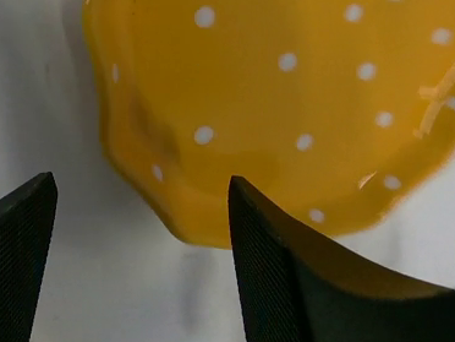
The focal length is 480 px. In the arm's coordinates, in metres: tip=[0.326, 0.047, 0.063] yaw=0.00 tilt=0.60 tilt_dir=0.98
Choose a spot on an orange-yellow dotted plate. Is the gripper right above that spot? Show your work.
Orange-yellow dotted plate: pixel (319, 25)
Where the gripper would land: (109, 138)
Error right in the image ≈ 0.088 m
Error up in the image ≈ 0.037 m
Image right, in the arm's axes = (cos(yaw), sin(yaw)) = (cos(0.00), sin(0.00)) = (1.000, 0.000)
Image up, in the arm's axes = (-sin(yaw), cos(yaw)) = (0.000, 1.000)
Move = error right × image right + error up × image up = 0.088 × (1.000, 0.000) + 0.037 × (0.000, 1.000) = (0.088, 0.037) m
New position = tip + move = (0.326, 0.047) + (0.088, 0.037) = (0.414, 0.084) m
Length of the move = √(0.088² + 0.037²) = 0.095 m
Lined up (within 0.02 m)? 0.095 ≥ 0.02, so no
